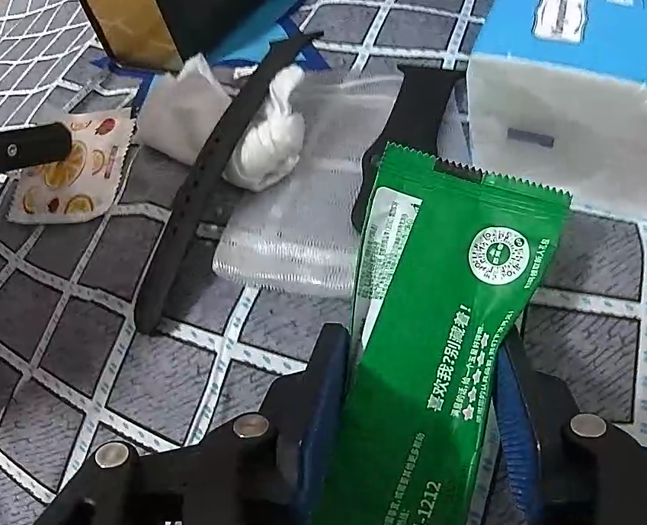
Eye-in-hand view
The blue tissue pack seen at (607, 50) appears at a camera distance of 103 mm.
In camera coordinates, the spot at (531, 286) has a depth of 108 mm.
Of the long green wet-wipe packet seen at (440, 370) and the spot at (128, 295), the one with the larger depth is the spot at (128, 295).
Between the blue tissue pack seen at (607, 50) and the spot at (128, 295), the distance is 182 mm.
The 3D distance between the spot at (190, 430) and the spot at (338, 300) comes to 64 mm.
